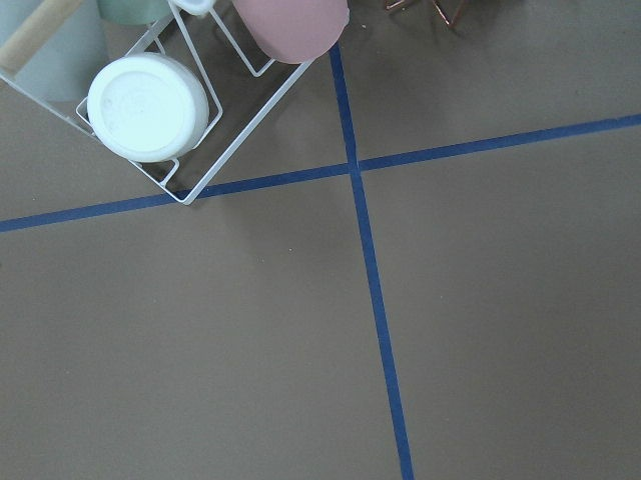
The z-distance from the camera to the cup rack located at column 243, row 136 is 418 millimetres.
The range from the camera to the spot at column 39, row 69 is 300 millimetres.
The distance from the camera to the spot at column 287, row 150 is 418 millimetres.
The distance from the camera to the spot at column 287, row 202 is 415 millimetres.
